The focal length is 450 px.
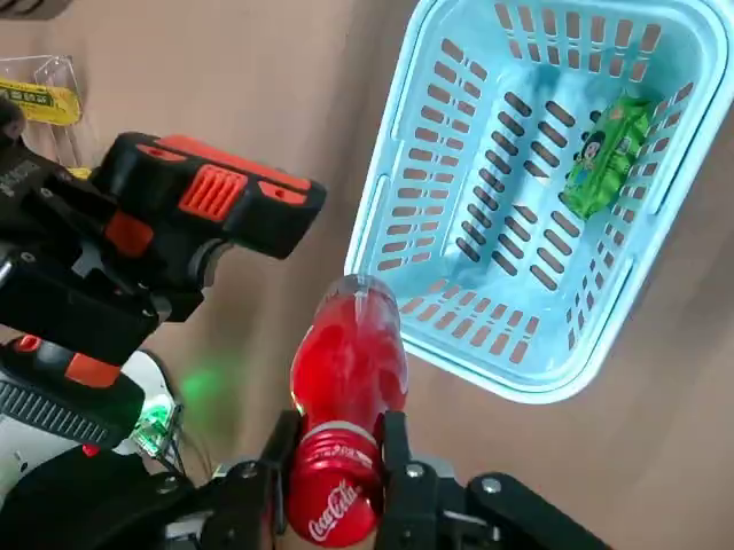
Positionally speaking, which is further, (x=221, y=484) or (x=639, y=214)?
(x=639, y=214)

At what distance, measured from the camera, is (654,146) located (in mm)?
367

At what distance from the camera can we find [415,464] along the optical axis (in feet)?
0.36

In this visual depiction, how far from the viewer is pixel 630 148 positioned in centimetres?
42.2

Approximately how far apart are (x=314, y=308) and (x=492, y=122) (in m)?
0.36

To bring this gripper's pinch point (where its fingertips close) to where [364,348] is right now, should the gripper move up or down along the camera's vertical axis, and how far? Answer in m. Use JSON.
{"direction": "up", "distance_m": 0.027}

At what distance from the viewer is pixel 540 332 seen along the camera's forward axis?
0.46 m

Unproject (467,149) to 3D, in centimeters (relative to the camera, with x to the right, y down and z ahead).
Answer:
(11.4, -14.8, 51.5)

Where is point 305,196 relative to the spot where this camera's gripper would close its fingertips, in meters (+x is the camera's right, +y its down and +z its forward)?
(-0.025, -0.097, 0.078)

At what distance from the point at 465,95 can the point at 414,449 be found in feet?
1.54

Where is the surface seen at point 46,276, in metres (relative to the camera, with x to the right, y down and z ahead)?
(-0.131, 0.000, 0.179)

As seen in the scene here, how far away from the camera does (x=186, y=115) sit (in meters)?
0.73

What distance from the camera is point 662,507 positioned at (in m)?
0.50

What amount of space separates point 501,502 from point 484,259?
1.527 ft

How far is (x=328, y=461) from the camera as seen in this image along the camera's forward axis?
116mm

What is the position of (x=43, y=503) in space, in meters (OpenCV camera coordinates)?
(-0.553, 0.385, 0.749)

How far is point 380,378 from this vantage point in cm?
16.3

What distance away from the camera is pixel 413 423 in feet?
2.06

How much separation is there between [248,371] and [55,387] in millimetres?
572

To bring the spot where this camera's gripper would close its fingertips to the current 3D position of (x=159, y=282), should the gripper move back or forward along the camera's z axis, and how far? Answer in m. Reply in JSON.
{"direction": "forward", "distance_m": 0.071}

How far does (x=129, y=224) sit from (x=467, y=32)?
0.33 meters

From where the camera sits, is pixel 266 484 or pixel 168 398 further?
pixel 168 398

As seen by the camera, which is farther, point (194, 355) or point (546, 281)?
point (194, 355)

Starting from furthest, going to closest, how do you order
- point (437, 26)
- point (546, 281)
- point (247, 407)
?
point (247, 407) → point (546, 281) → point (437, 26)

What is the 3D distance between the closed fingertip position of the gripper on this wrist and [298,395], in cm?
2.1

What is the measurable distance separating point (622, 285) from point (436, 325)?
0.551 ft

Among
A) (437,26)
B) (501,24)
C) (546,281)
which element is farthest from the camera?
(546,281)
